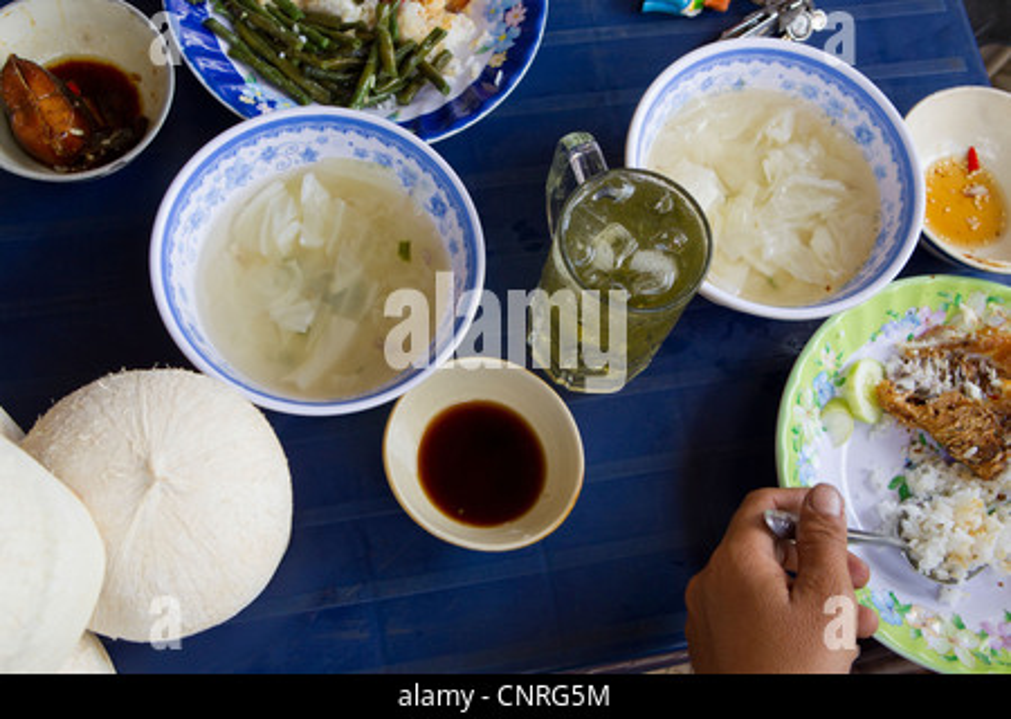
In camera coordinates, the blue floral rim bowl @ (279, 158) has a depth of 613 millimeters.
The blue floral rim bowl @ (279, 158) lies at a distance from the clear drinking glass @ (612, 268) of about 190 millimeters.
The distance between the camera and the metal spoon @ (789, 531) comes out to 602 millimeters.
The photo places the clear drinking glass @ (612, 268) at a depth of 609 millimeters.
